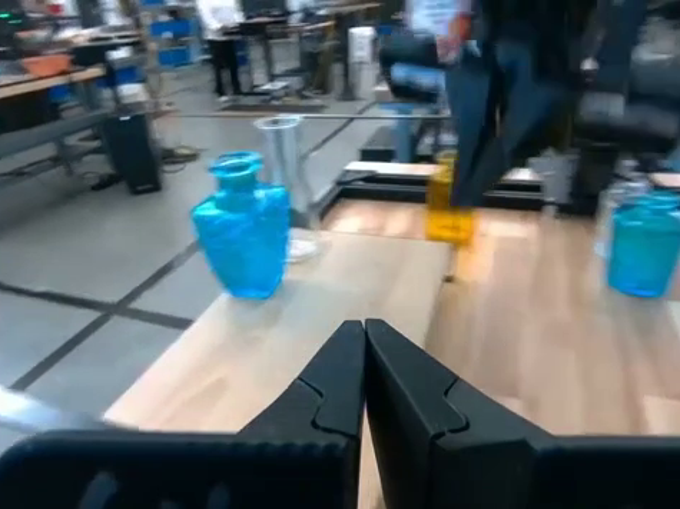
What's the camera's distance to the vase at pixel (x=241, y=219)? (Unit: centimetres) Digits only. 38.7
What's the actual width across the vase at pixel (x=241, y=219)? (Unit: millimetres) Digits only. 86
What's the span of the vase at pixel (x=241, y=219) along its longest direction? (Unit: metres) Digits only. 0.131
